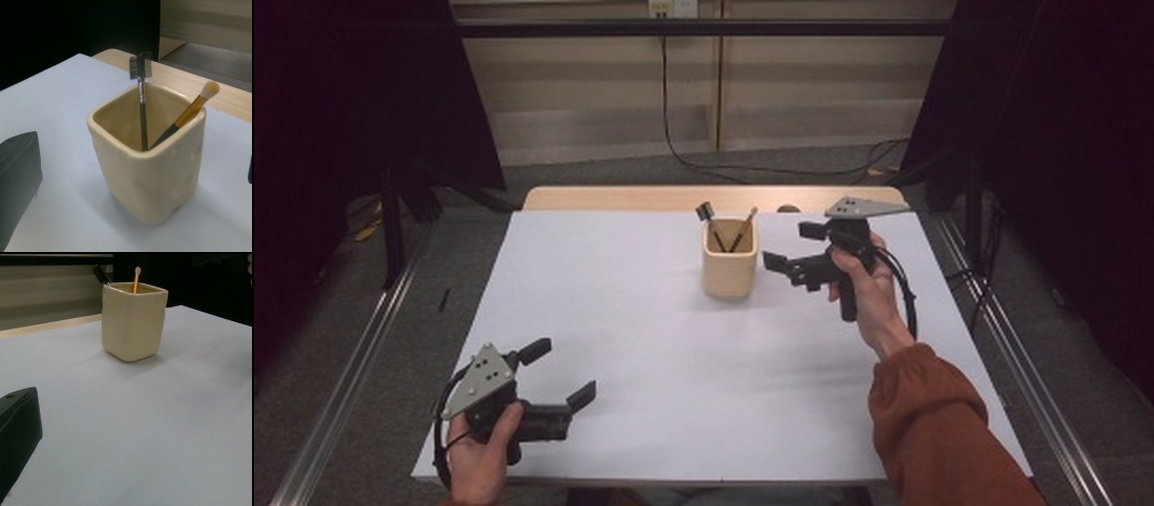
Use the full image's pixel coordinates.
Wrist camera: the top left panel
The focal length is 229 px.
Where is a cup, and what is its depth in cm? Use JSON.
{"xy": [149, 162], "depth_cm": 15.9}
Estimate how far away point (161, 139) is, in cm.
21.1
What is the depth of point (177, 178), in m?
0.192
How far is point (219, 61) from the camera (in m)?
1.706
